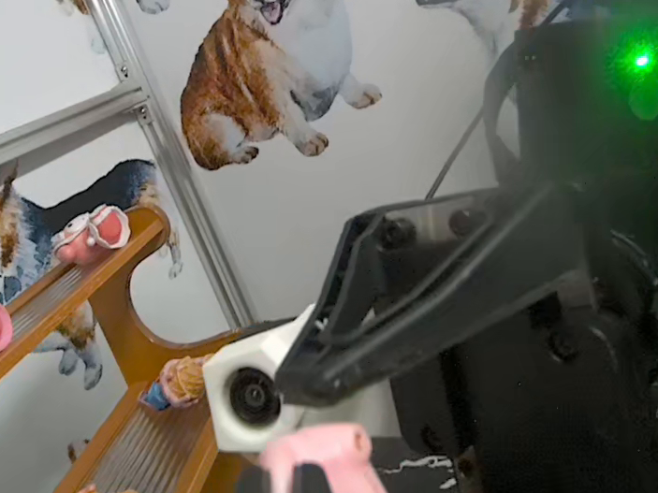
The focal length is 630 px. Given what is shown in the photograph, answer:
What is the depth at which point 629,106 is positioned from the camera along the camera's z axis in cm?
20.9

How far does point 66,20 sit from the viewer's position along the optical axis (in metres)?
0.815

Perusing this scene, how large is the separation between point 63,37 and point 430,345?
809 millimetres

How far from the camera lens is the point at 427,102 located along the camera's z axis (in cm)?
75.3

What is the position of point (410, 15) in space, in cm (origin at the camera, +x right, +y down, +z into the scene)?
(9.4, -25.6, 71.6)

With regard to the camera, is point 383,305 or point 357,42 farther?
point 357,42

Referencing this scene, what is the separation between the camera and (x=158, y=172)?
0.920m

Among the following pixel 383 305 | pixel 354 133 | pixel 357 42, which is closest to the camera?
pixel 383 305

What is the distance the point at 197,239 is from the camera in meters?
0.964

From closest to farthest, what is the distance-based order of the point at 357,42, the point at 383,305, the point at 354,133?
the point at 383,305 < the point at 357,42 < the point at 354,133

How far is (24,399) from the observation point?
685 millimetres

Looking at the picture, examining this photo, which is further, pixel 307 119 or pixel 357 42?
pixel 307 119

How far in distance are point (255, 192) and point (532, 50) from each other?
71.7cm

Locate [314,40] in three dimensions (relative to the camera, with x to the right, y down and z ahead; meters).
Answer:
(-0.021, -0.249, 0.777)

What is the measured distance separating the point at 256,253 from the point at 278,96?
237 millimetres

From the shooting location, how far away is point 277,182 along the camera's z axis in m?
0.888

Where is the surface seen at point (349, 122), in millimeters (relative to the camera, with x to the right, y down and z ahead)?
(24, -154, 805)

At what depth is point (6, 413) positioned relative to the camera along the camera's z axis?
66.6cm

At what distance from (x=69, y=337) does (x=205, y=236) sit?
0.901 feet

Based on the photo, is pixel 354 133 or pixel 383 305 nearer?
pixel 383 305

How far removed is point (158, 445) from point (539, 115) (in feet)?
1.330

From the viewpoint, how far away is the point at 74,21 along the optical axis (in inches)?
32.58

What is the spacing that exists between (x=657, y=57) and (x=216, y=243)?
82.2 centimetres
